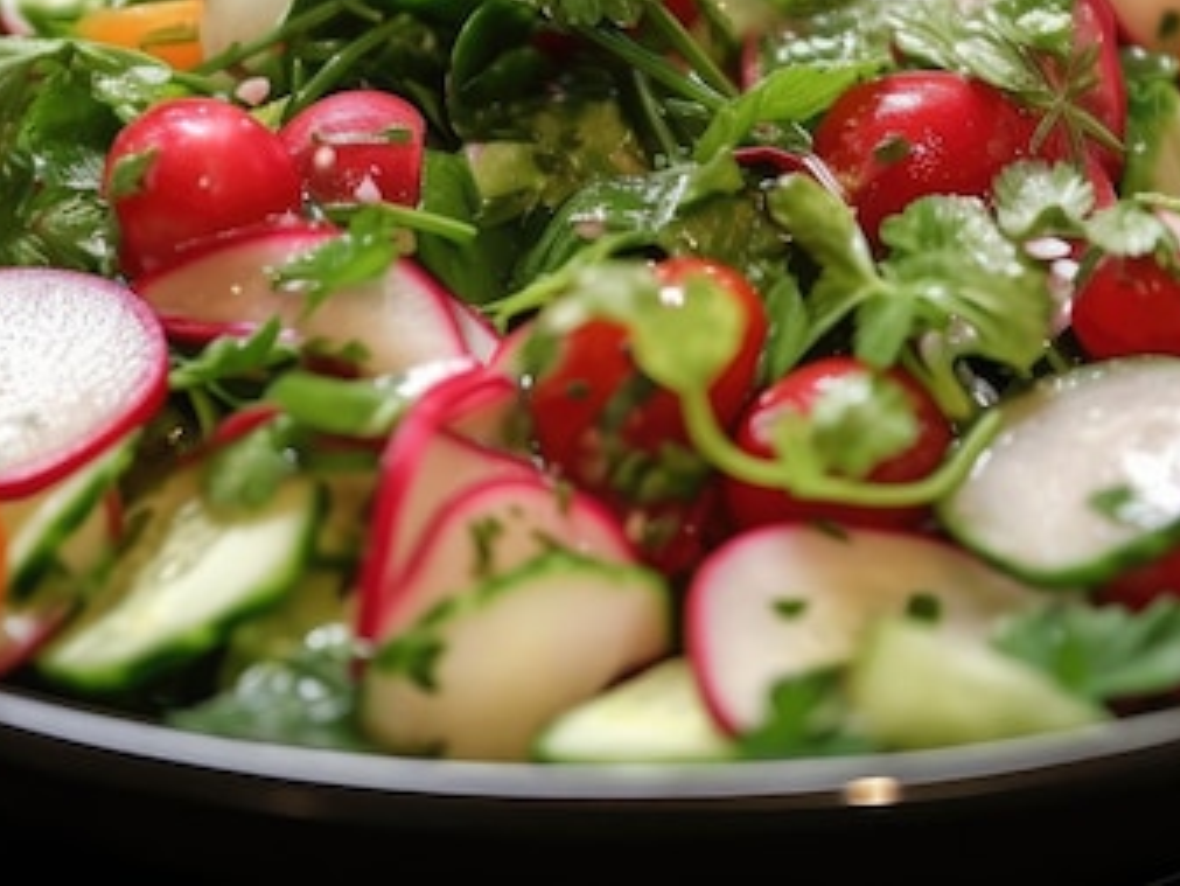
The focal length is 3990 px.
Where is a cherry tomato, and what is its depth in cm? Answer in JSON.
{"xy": [646, 421], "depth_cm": 41.1}
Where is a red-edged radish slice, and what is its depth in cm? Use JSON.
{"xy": [330, 320], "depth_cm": 42.7}
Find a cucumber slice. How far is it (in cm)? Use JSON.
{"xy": [1115, 464], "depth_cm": 40.4}
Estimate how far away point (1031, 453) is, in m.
0.409
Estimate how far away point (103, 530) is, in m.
0.415
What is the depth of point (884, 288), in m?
0.418
